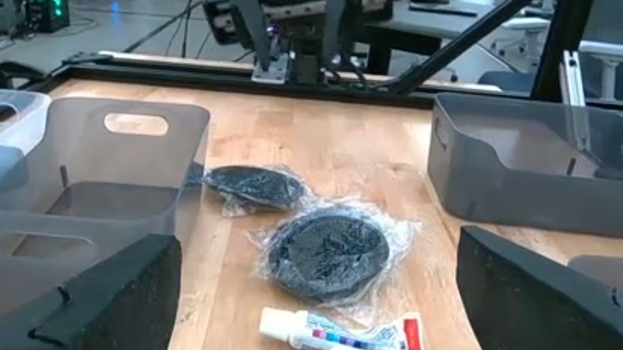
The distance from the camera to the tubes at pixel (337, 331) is 303 mm.
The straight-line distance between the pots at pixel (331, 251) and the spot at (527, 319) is 293 mm.
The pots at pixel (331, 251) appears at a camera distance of 374 mm.
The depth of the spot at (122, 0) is 4412 mm.
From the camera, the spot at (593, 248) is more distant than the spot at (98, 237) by 190 mm.
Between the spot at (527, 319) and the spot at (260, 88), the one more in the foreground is the spot at (527, 319).
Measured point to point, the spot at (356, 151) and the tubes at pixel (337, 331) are 323 mm apart.
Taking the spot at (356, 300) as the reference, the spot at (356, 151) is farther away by 242 mm.
